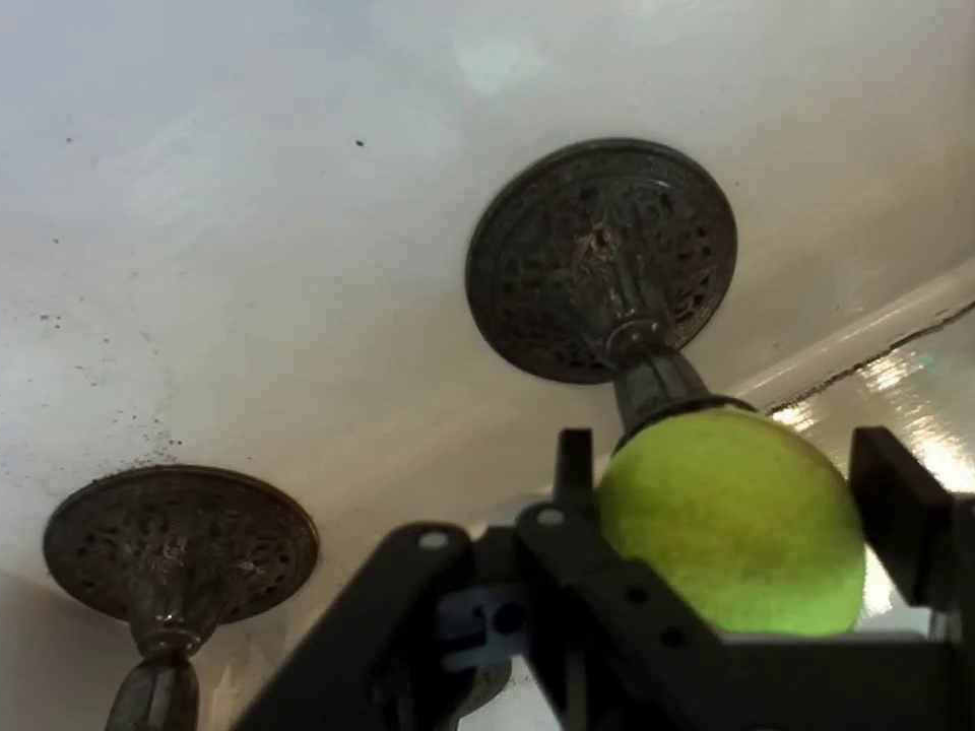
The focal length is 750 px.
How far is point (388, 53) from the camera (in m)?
0.193
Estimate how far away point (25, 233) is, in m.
0.201
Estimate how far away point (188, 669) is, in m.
0.257
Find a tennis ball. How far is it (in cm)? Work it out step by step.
Location: (728, 506)
Edges: (634, 436), (858, 610)
Span in pixels = √((858 - 634)² + (610 - 436)²) = 284 px
Actual span ≈ 5.5 cm
Distance from the camera = focal length · actual span / span in pixels = 750 · 5.5 / 284 = 14.5 cm
